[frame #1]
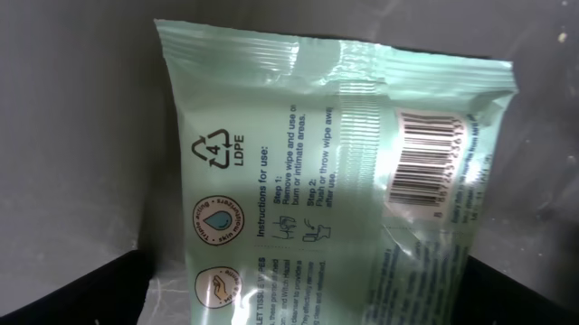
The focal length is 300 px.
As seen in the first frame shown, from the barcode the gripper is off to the left.
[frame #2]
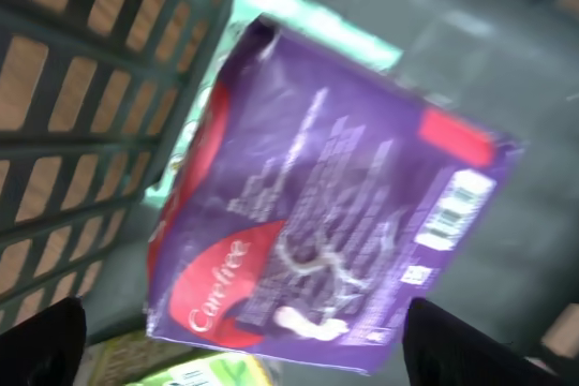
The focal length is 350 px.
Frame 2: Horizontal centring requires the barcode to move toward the left.
